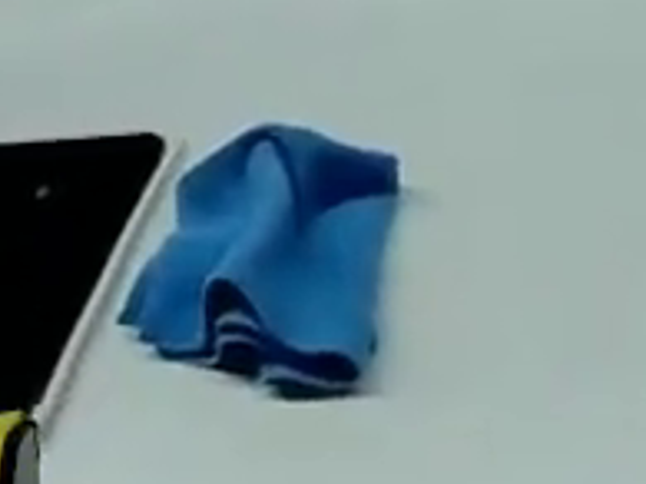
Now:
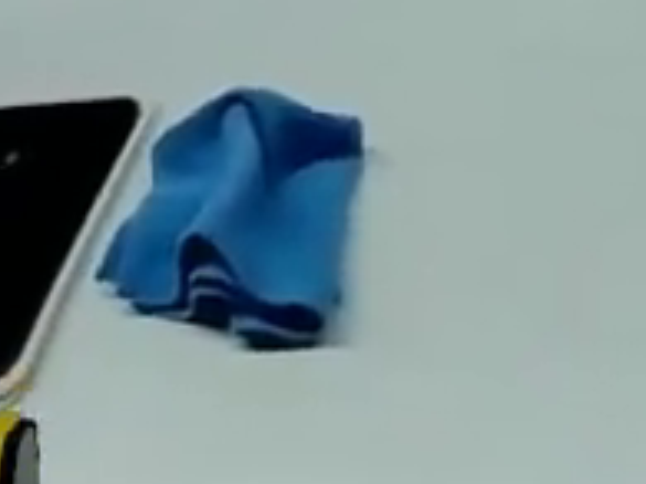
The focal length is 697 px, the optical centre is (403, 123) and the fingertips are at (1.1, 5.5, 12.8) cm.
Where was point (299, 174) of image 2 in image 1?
[331, 213]
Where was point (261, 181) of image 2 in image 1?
[290, 221]
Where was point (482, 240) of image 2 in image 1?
[522, 280]
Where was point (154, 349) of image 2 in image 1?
[178, 395]
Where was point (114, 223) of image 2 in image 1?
[138, 264]
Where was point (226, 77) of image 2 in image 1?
[253, 113]
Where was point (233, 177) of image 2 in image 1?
[261, 219]
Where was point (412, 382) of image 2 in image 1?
[441, 427]
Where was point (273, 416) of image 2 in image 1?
[296, 464]
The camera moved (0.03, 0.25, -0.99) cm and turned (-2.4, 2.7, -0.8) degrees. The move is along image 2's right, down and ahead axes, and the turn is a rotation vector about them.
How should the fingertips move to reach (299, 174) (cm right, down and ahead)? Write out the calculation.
Same point in image 1: (331, 213)
Lens distortion: small
With the camera's turn undone = (331, 213) rotated by (2.4, -2.7, 0.8) degrees = (297, 183)
Shift in y = 183 − 174 = 9 px, too small to triangulate
Estimated depth ≈ 25.7 cm
Right of the camera = (x − centre x) × depth / focal length = (299 − 403) × 25.7 / 697 = -3.8 cm
Down from the camera = (y − centre y) × depth / focal length = (174 − 123) × 25.7 / 697 = 1.9 cm
Offset = (right, down, depth) − fingertips = (-3.8, 1.9, 25.7) − (1.1, 5.5, 12.8) = (-4.9, -3.6, 12.9) cm
Between the fingers? no
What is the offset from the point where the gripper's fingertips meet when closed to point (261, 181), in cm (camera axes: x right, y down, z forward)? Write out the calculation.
Same point in image 1: (290, 221)
Lens distortion: small
With the camera's turn undone = (290, 221) rotated by (2.4, -2.7, 0.8) degrees = (255, 190)
Shift in y = 190 − 181 = 9 px, too small to triangulate
Estimated depth ≈ 24.5 cm
Right of the camera = (x − centre x) × depth / focal length = (261 − 403) × 24.5 / 697 = -5.0 cm
Down from the camera = (y − centre y) × depth / focal length = (181 − 123) × 24.5 / 697 = 2.0 cm
Offset = (right, down, depth) − fingertips = (-5.0, 2.0, 24.5) − (1.1, 5.5, 12.8) = (-6.1, -3.5, 11.7) cm
Between the fingers? no
